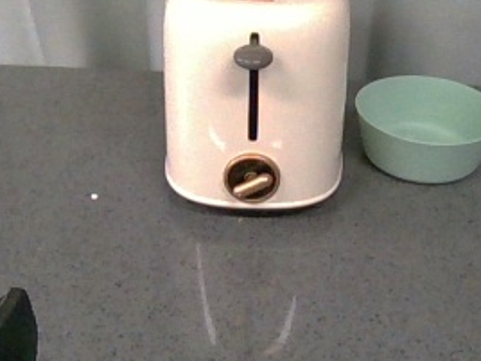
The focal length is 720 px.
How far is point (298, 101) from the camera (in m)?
0.472
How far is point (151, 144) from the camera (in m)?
0.631
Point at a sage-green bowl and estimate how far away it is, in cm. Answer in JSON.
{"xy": [428, 126], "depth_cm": 65.0}
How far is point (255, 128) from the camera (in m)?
0.480
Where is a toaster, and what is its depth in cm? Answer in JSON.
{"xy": [253, 51], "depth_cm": 44.1}
